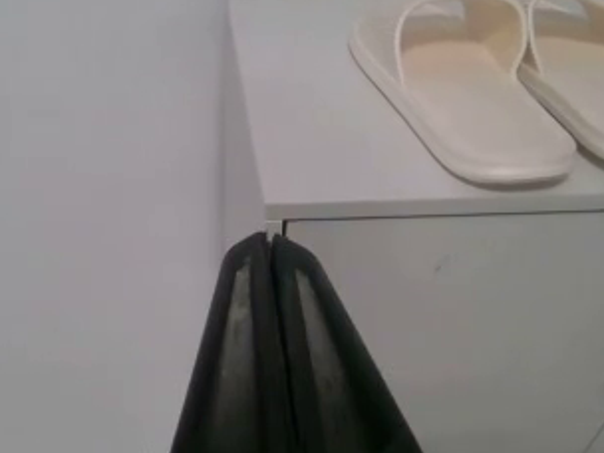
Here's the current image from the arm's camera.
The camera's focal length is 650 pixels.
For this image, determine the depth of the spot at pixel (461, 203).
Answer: The spot at pixel (461, 203) sits about 36.2 centimeters away.
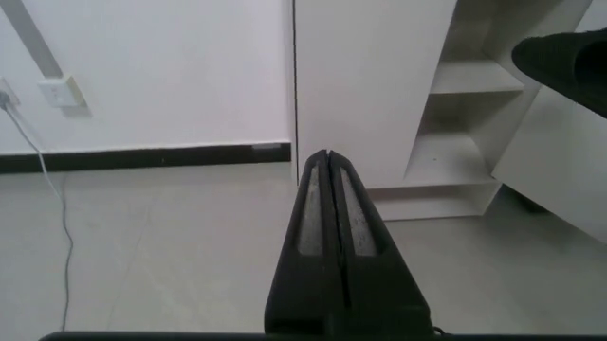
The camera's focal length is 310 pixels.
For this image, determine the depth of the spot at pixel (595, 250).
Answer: The spot at pixel (595, 250) sits about 84.9 centimeters away.
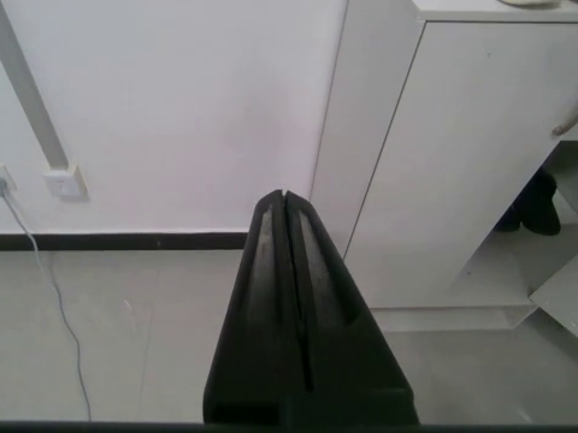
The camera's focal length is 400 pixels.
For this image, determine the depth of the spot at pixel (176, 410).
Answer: The spot at pixel (176, 410) sits about 90.7 centimeters away.
